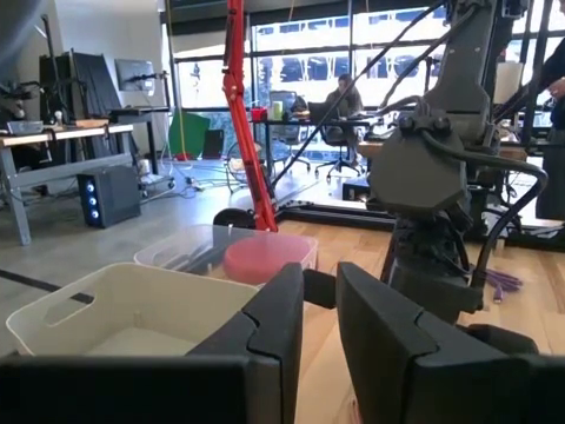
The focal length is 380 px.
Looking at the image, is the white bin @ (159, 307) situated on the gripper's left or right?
It's left for the white bin @ (159, 307).
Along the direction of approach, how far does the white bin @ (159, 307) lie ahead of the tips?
About 26.4 centimetres.
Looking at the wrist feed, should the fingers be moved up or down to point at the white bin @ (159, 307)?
Down, in its own frame.
